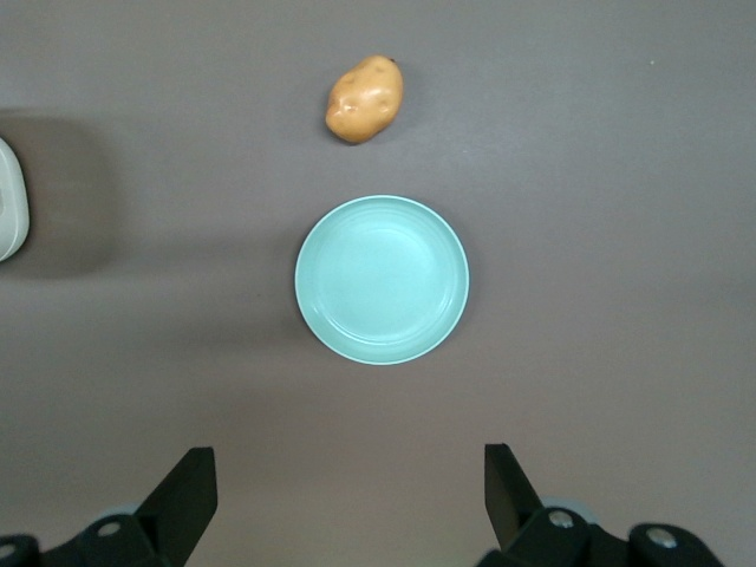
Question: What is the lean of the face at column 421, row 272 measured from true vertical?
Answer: 88°.

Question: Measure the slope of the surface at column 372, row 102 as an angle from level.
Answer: 11°.

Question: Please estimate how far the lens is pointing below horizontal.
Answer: 78°.

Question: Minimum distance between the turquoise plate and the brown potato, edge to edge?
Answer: 0.058 m.

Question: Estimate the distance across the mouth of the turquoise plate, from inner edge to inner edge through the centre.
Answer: 0.180 m.

